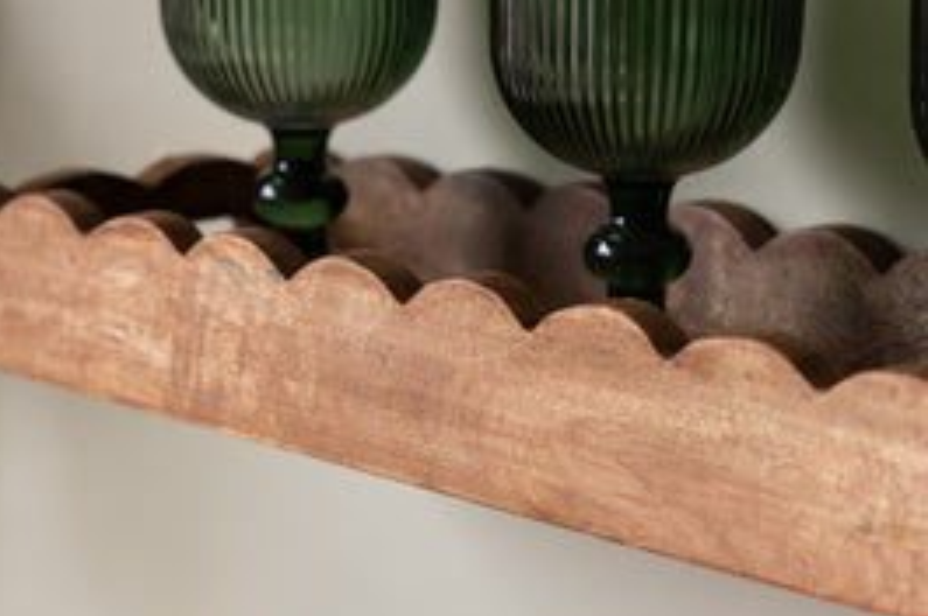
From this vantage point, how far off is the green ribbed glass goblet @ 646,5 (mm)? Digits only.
824
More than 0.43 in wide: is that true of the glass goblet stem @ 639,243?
yep
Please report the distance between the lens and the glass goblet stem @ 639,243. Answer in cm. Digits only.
88.1
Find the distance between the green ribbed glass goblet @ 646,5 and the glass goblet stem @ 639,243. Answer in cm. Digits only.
7.9
